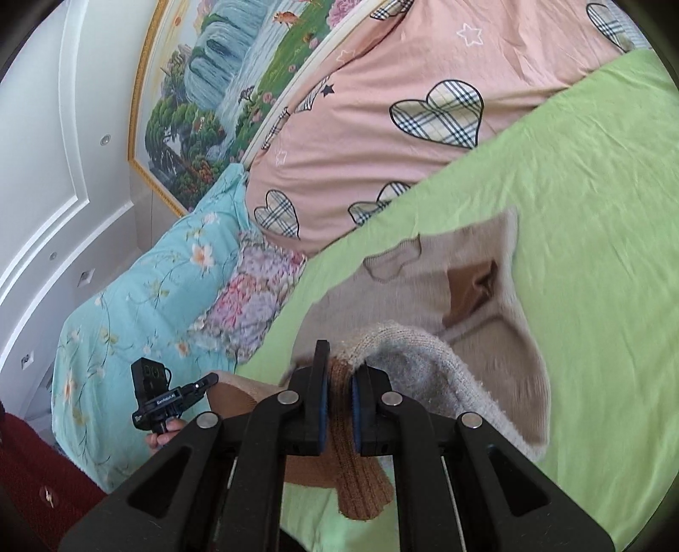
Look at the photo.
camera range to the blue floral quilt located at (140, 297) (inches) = 25
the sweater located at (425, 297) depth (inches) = 13
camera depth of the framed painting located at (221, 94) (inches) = 33
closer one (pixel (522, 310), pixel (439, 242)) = pixel (522, 310)
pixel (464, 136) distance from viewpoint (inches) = 18
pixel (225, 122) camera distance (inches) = 37
